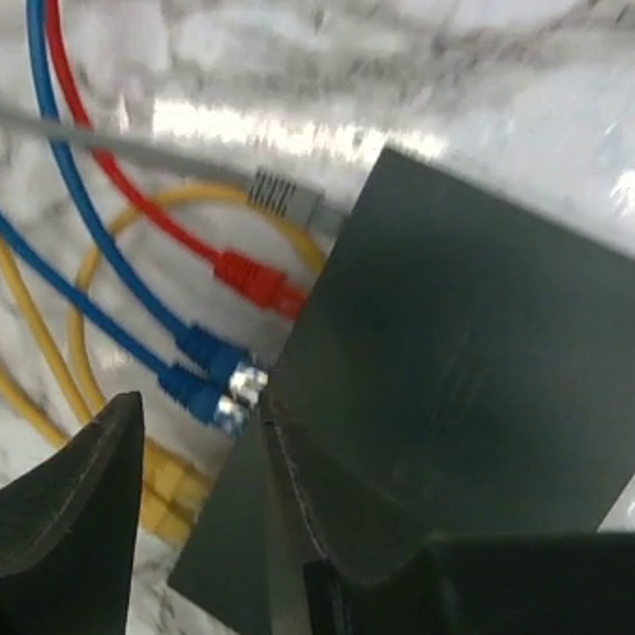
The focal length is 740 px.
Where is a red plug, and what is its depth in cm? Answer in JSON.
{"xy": [266, 287], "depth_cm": 22.9}
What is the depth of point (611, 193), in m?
0.211
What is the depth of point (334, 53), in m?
0.240
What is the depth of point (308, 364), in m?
0.220
